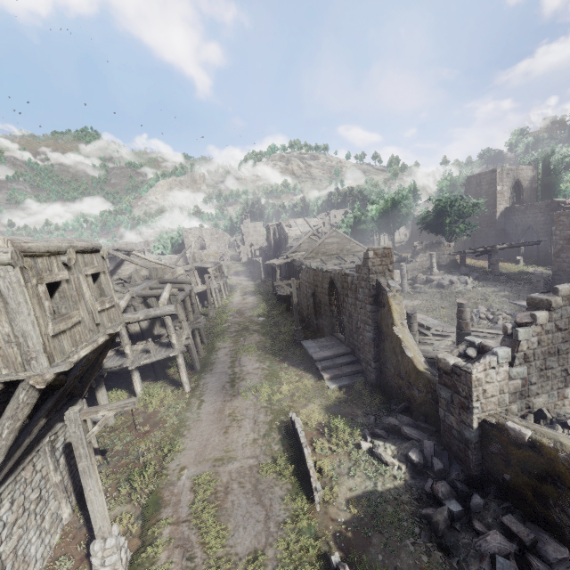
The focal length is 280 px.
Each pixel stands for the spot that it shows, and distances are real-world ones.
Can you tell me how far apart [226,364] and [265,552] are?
11431mm

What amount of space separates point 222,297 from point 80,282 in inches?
1401

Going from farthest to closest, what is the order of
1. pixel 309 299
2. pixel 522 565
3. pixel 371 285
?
pixel 309 299, pixel 371 285, pixel 522 565

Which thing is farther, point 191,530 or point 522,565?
point 191,530

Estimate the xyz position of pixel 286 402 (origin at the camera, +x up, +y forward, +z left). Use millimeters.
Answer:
(-5753, 14000, -66)

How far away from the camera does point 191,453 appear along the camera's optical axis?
11.1 meters

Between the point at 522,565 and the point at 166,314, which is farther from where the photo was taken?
the point at 166,314

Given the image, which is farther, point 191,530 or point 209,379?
point 209,379

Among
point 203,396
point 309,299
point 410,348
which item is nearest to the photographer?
point 410,348

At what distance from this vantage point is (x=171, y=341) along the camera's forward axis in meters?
15.5

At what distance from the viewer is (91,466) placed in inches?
278

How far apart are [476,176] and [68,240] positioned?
41.8 metres

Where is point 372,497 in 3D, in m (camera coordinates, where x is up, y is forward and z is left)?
(-6.63, 8.90, -2.74)

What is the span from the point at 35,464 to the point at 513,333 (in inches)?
589

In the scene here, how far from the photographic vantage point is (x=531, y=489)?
7.18 metres

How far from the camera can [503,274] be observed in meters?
27.6

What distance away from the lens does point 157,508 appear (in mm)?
9141

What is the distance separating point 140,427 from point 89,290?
24.9 ft

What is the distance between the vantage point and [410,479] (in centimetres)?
927

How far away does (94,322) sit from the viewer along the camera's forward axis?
8914mm

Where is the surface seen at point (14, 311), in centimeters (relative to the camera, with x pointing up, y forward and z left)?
(-56, 602, 571)

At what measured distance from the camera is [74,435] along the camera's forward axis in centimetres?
688

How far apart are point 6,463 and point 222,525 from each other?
5743mm
